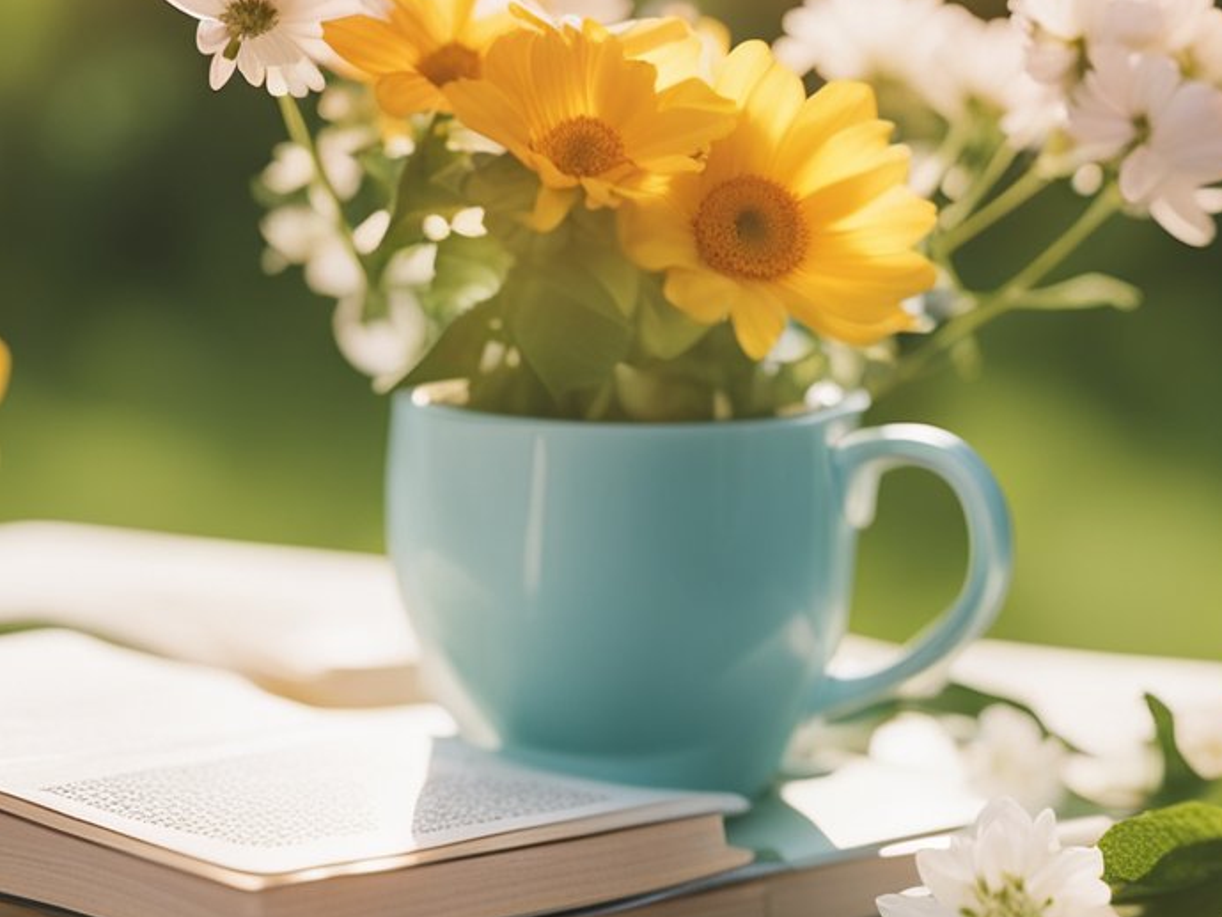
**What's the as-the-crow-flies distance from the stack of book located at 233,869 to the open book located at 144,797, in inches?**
~1.7in

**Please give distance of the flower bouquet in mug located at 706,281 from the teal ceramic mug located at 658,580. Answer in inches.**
~2.7in

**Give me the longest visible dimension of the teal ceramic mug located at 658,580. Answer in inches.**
~4.8in

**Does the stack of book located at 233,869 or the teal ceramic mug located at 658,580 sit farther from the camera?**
The teal ceramic mug

